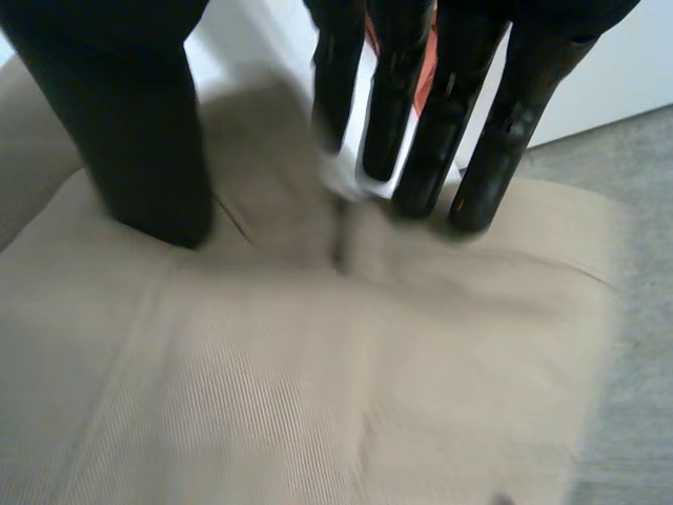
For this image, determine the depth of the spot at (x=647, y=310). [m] 0.574
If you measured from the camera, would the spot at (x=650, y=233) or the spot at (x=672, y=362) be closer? spot at (x=672, y=362)
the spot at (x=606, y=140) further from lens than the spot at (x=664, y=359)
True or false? true
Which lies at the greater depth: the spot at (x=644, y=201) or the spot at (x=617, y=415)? spot at (x=644, y=201)
